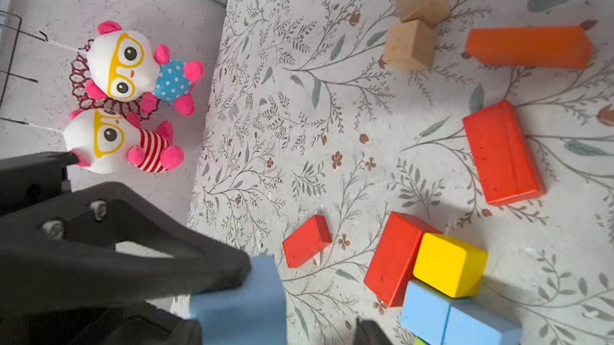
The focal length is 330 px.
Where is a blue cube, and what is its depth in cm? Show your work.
Location: (425, 313)
Edges: (416, 335), (434, 289)
Apparent size = √((434 - 416)² + (335 - 289)²) = 49 px
True size ≈ 3.2 cm
Depth = focal length × true size / apparent size = 330 × 3.2 / 49 = 21.6 cm
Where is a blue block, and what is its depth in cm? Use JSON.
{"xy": [480, 339], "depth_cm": 18.9}
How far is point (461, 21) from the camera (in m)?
0.267
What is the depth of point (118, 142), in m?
0.565
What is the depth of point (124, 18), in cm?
65.4
